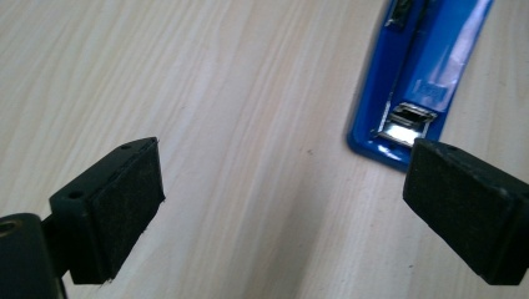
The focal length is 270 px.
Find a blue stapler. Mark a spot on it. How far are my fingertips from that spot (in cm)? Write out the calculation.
Where the fingertips would meet: pixel (289, 165), depth ≈ 11.2 cm
Blue stapler: pixel (428, 33), depth ≈ 13.7 cm
Forward = object depth - fingertip depth = 13.7 - 11.2 = 2.5 cm
Right of the fingertips ≈ 7.4 cm
Down from the fingertips ≈ -6.6 cm
Straight-line distance = √(forward² + right² + down²) = √(2.5² + 7.4² + (-6.6)²) = 10.2 cm
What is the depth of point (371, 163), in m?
0.162
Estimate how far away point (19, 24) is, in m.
0.195
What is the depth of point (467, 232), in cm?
7.2
